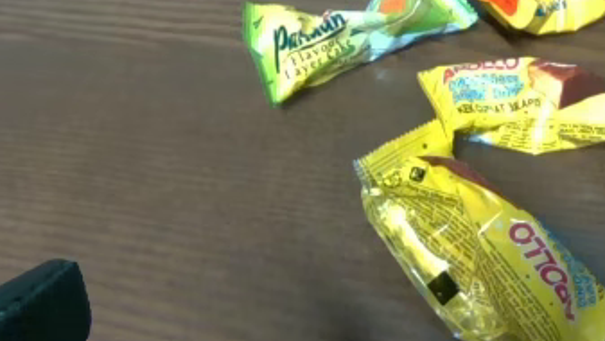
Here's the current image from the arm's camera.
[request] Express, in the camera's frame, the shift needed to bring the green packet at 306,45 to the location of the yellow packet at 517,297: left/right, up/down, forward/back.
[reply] 3.1 in right; 3.7 in down; 3.7 in back
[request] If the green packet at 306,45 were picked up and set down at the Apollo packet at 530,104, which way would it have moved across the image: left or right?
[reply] right
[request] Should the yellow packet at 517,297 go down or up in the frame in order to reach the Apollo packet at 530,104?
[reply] up
